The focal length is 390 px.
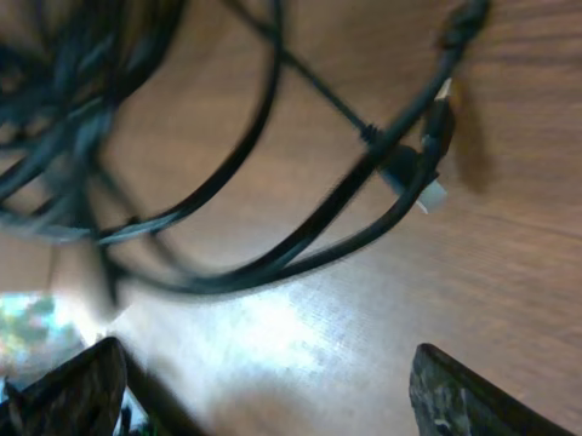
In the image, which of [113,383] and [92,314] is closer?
[113,383]

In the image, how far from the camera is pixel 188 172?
0.395m

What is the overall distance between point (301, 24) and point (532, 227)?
213 mm

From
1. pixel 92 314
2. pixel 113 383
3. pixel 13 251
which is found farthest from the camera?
pixel 13 251

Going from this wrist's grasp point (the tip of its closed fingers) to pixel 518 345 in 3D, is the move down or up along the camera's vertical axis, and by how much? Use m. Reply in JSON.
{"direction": "down", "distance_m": 0.023}

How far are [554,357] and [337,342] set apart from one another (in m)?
0.116

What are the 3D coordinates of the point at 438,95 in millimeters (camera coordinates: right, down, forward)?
(79, -66, 214)

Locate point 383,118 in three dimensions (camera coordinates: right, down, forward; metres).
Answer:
(0.055, -0.060, 0.238)

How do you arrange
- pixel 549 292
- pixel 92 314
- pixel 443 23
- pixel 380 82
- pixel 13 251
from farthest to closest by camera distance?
pixel 13 251 > pixel 92 314 > pixel 380 82 > pixel 443 23 > pixel 549 292

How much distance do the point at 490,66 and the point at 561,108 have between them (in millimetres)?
40

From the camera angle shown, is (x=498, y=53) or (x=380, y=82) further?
(x=380, y=82)

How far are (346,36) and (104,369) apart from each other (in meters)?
0.249

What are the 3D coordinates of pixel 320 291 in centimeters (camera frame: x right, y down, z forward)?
(1.9, 4.9, 26.4)

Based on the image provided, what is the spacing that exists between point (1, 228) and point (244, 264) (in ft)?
1.990

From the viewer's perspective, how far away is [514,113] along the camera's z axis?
188mm

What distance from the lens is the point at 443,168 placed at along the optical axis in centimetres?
21.0

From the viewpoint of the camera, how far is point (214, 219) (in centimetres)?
35.6

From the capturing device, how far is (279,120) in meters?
0.303

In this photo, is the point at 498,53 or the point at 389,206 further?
the point at 389,206

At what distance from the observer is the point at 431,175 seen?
0.670ft

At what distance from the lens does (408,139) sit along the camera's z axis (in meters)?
0.223

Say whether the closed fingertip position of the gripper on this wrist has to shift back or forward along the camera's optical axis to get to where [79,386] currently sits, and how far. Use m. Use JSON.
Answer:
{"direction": "back", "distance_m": 0.024}

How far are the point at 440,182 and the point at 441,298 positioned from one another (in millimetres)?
60

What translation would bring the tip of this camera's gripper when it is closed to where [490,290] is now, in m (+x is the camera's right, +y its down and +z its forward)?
(0.099, 0.000, 0.096)

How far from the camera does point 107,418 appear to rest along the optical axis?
0.273 ft

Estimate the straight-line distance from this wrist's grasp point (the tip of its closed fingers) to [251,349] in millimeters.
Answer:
227

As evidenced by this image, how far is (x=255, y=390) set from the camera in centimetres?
30.3
